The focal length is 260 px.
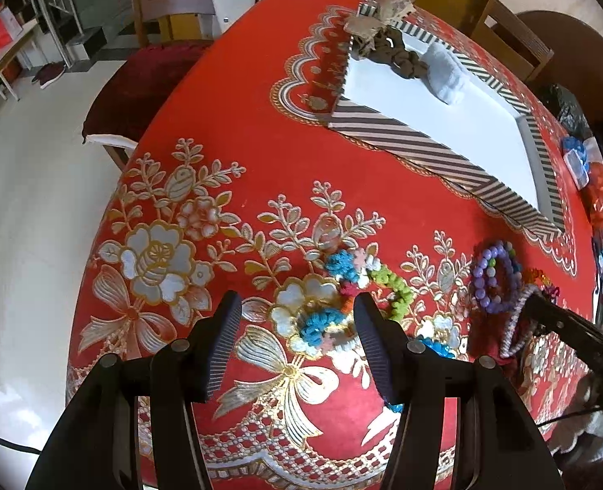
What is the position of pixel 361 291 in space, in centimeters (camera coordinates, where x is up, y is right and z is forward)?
(-3.0, 3.9, 16.0)

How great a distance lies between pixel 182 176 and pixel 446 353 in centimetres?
22.6

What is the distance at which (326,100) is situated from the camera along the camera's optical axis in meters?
0.192

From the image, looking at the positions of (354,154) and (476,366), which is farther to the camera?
(354,154)

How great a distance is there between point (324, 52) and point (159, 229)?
0.233m

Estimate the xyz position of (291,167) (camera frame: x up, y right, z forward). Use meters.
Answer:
(0.053, -0.007, 0.170)

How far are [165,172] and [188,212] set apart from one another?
3.6 cm

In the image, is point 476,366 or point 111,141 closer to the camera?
point 476,366

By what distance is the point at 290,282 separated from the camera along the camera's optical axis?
0.153 meters

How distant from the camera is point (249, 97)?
0.178 meters

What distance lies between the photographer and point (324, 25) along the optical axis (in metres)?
0.227

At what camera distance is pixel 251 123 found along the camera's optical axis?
17.3 centimetres

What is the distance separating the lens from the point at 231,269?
148 millimetres

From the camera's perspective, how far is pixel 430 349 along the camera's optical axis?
2.91 inches

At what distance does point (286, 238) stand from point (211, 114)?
0.113 metres

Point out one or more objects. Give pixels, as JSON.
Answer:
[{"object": "multicoloured crochet flower bracelet", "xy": [365, 285]}]

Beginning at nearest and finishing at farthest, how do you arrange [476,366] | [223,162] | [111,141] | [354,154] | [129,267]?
[476,366] < [129,267] < [223,162] < [354,154] < [111,141]

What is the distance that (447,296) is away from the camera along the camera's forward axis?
174 mm
